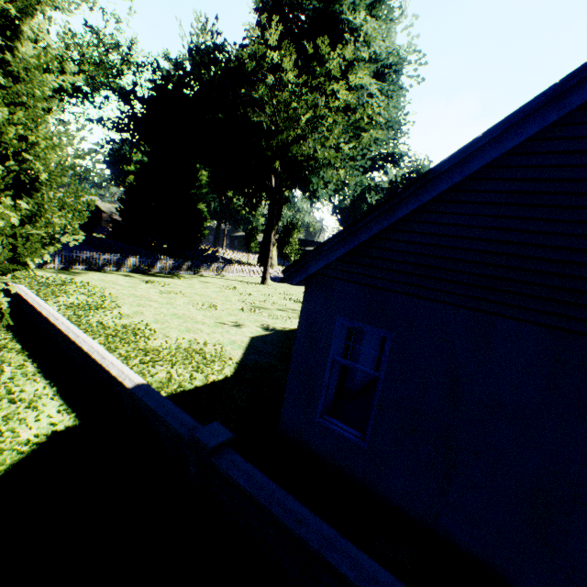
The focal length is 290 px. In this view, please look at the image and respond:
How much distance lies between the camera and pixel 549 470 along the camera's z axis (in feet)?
11.9

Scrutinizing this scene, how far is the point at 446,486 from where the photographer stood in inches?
170

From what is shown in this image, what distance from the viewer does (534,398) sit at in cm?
371

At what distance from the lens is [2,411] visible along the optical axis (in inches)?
214

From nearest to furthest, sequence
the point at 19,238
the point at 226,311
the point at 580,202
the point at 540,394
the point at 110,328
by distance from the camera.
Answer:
the point at 580,202, the point at 540,394, the point at 19,238, the point at 110,328, the point at 226,311

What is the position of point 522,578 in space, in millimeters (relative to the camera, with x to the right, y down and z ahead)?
(2966, 3692, 3805)

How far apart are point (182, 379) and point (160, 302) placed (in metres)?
8.77

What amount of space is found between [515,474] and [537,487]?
0.78ft

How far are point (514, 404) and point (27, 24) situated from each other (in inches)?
403

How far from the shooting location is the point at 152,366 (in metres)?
8.16

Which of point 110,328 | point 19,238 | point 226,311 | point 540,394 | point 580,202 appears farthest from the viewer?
point 226,311

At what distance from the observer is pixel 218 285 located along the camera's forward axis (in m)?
23.7

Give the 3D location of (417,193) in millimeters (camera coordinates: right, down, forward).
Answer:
(1733, -1401, 4094)

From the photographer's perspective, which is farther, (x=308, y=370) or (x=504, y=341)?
(x=308, y=370)

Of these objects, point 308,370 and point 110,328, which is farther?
point 110,328

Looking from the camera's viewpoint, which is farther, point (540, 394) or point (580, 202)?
point (540, 394)

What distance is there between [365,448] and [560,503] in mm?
2496

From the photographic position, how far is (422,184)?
3980 millimetres

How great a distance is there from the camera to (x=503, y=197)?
12.7 feet

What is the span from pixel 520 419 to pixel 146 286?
756 inches

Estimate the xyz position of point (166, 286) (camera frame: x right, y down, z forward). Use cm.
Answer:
(-848, -46, 1959)

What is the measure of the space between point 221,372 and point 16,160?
22.2ft

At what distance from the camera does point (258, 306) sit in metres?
18.5
